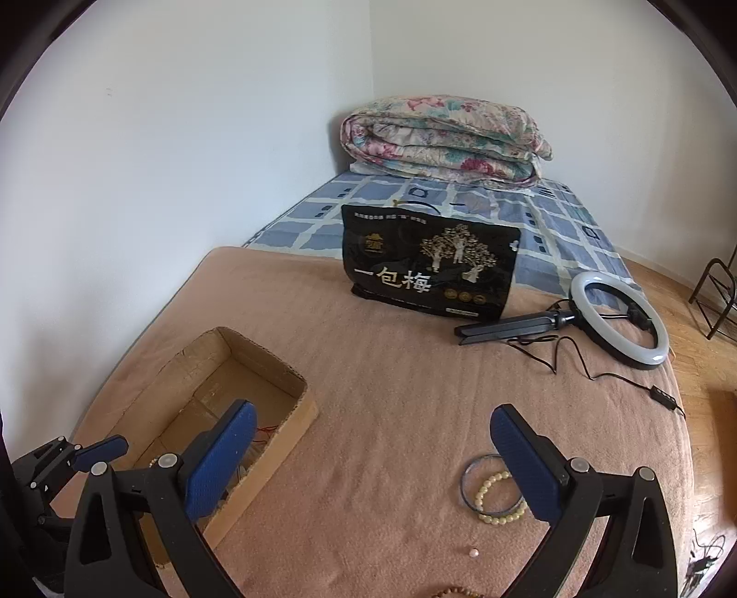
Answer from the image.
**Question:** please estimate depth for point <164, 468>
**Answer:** Depth: 5.8 cm.

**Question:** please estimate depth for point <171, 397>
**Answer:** Depth: 28.5 cm.

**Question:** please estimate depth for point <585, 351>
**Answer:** Depth: 34.7 cm.

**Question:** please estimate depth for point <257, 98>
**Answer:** Depth: 50.6 cm.

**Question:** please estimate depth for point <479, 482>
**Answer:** Depth: 24.1 cm.

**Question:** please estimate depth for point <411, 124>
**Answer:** Depth: 78.8 cm.

